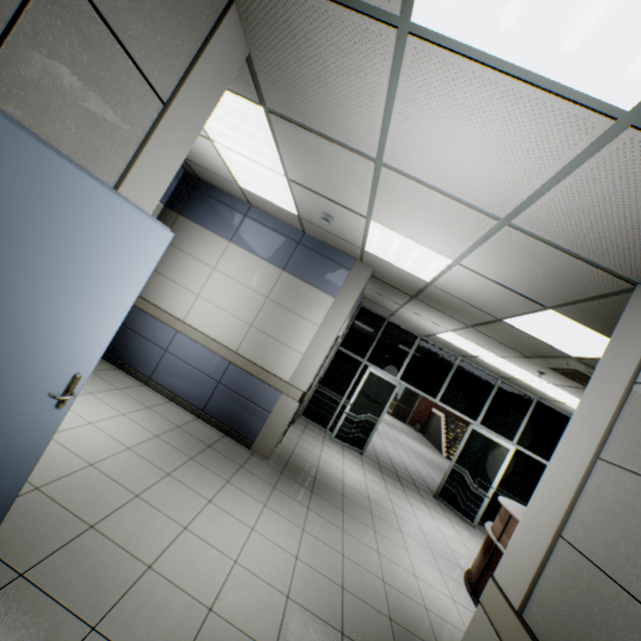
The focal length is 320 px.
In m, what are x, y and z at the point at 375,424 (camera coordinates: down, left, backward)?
(2.56, -1.35, -7.90)

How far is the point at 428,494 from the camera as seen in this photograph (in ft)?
25.0

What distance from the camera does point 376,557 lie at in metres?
3.82

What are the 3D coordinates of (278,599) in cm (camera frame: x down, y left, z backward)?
(218, 32, -251)

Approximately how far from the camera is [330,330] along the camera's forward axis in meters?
4.86

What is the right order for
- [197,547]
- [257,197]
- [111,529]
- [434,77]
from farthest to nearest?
[257,197] → [197,547] → [111,529] → [434,77]

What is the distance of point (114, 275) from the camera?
1731 mm

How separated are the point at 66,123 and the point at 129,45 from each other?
45 centimetres

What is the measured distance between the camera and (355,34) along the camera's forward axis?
5.09 ft

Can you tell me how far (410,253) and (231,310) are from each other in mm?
2842

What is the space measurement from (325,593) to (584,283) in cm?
336

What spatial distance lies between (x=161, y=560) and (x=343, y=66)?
11.1ft

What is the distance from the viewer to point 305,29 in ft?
5.47

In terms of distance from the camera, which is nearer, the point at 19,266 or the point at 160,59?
the point at 19,266

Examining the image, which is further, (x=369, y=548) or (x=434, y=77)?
(x=369, y=548)

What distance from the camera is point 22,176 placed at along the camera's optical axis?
3.84 feet

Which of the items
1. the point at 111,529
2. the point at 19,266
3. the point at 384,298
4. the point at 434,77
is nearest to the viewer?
the point at 19,266

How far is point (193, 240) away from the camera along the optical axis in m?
5.20

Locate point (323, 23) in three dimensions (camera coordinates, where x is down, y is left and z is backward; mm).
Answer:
(-1469, -12, -1585)

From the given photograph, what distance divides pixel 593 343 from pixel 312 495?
3.85 m

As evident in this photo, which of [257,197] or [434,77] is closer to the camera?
[434,77]

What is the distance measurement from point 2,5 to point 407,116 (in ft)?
5.68

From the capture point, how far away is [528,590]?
178 centimetres
